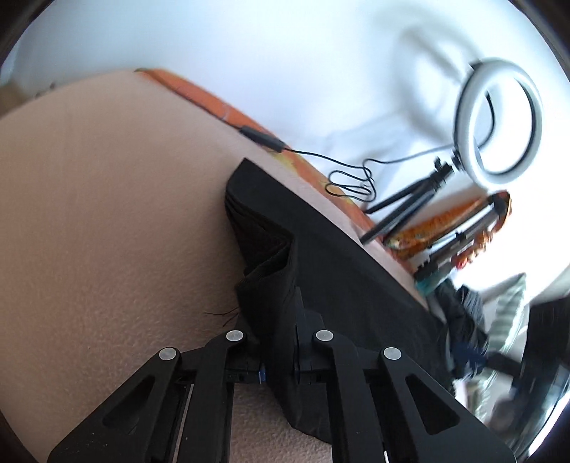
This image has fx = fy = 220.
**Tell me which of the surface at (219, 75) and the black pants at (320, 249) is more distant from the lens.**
the surface at (219, 75)

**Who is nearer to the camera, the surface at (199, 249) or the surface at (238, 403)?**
the surface at (238, 403)

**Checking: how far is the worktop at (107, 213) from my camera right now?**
99 mm

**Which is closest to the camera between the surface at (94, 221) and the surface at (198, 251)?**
the surface at (94, 221)

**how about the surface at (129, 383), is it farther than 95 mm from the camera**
no

